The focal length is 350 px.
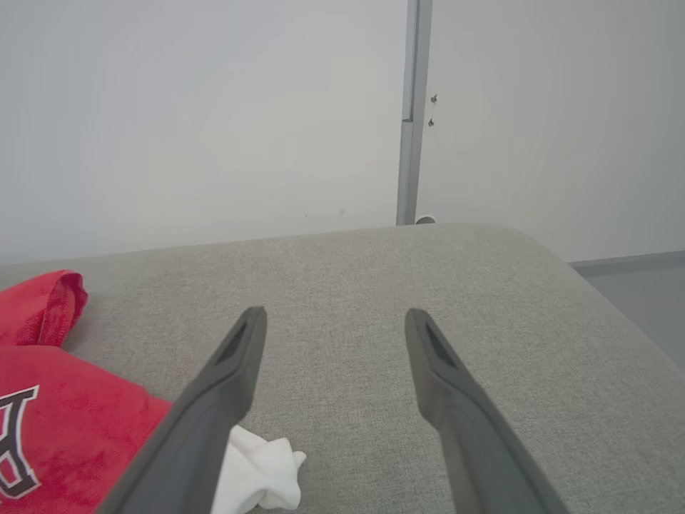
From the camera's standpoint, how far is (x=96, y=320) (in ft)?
1.040

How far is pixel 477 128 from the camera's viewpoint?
26.57 inches

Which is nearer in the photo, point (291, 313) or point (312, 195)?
point (291, 313)

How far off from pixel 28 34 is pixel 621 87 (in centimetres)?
97.9

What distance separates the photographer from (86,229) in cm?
56.6

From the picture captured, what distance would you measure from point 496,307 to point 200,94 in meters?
0.474

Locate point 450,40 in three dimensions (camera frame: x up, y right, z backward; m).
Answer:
(0.355, 0.177, -0.581)

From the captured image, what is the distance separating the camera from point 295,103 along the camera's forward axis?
1.738 feet

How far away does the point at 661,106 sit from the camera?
0.724 metres

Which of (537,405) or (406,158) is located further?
(406,158)

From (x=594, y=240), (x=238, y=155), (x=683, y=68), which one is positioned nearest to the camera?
(x=238, y=155)

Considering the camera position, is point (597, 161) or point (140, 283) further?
point (597, 161)

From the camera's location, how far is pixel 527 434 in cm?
23.0

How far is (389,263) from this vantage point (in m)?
0.394

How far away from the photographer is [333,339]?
297mm

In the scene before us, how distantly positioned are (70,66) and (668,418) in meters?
0.717

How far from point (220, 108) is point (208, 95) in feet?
0.078

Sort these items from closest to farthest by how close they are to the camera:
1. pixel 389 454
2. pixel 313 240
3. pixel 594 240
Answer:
pixel 389 454
pixel 313 240
pixel 594 240

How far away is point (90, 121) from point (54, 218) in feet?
0.587

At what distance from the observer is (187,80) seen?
486 mm

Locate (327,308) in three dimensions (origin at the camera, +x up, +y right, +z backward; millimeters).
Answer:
(-48, -14, -327)

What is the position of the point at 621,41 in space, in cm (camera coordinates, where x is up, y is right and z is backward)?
(39.2, 50.8, -63.9)

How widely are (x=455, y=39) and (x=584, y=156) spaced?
15.35 inches
